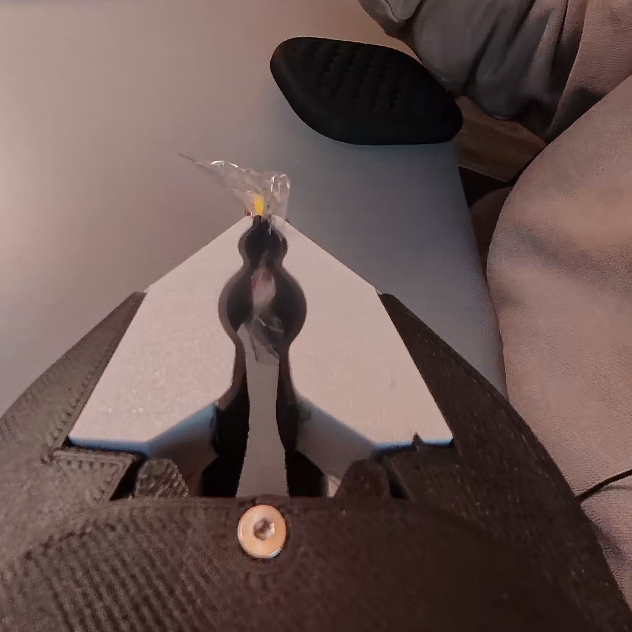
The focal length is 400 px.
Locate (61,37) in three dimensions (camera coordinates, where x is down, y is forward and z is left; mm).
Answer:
(-197, 236, 178)

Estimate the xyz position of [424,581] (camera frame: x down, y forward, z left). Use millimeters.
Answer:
(29, 53, -12)

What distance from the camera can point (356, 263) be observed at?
25.7cm

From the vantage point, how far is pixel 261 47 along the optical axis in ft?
1.08

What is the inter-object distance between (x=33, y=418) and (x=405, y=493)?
6.0 cm

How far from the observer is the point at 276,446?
18.6 cm

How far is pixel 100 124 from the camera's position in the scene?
21.8 cm

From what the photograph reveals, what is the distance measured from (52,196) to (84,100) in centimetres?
8.3

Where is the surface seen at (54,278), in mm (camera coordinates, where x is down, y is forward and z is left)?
(-18, 171, 121)

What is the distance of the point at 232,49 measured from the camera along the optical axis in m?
0.31

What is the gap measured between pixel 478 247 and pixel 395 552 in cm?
29.8

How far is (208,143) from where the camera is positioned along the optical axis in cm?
24.9

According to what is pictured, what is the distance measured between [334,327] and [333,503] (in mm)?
39

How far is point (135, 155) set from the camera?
0.722ft

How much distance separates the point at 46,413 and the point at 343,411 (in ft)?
0.17

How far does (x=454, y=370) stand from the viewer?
0.08 m

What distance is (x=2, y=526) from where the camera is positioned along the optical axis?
0.177 feet

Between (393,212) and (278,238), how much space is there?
198mm
